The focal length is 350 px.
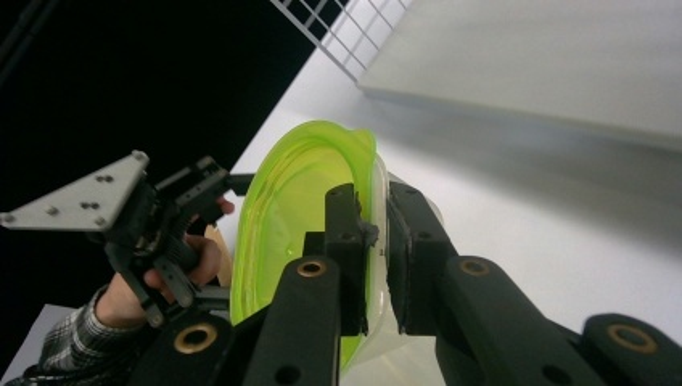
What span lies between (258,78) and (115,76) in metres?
0.40

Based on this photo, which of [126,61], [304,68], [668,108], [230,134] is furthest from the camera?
[230,134]

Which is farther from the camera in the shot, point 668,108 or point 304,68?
point 304,68

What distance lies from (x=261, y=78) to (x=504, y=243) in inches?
42.93

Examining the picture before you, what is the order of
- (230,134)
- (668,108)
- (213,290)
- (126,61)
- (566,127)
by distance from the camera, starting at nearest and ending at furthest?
(668,108) → (566,127) → (213,290) → (126,61) → (230,134)

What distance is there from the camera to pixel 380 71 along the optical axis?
1.095 ft

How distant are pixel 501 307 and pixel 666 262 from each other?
13.7 centimetres

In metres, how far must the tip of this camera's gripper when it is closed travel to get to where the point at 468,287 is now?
0.05

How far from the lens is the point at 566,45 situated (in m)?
0.20

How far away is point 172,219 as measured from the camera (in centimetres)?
28.5

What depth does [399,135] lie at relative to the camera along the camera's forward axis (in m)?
0.30

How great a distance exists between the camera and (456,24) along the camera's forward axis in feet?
0.94

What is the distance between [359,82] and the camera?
0.35 metres

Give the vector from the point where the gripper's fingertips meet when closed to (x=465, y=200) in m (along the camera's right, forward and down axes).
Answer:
(0.072, 0.112, -0.002)

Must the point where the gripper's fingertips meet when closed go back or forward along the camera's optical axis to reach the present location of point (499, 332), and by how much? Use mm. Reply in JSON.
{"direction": "back", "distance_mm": 58}

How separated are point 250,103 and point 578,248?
111.9cm

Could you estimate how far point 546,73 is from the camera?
0.675 feet

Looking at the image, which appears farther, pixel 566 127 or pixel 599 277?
pixel 566 127

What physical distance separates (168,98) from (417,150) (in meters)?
0.99

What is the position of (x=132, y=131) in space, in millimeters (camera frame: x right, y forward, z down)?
(-611, 1023, -181)

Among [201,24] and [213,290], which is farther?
[201,24]

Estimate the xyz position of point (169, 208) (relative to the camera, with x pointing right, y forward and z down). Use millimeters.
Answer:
(-141, 287, 13)

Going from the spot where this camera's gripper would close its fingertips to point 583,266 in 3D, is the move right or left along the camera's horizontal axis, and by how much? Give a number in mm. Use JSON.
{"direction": "right", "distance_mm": 106}

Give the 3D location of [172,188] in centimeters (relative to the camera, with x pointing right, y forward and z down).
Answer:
(-14.6, 30.3, -0.3)

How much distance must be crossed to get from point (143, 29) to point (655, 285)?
3.779ft

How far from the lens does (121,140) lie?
3.337 feet

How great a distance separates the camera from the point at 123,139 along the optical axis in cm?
101.9
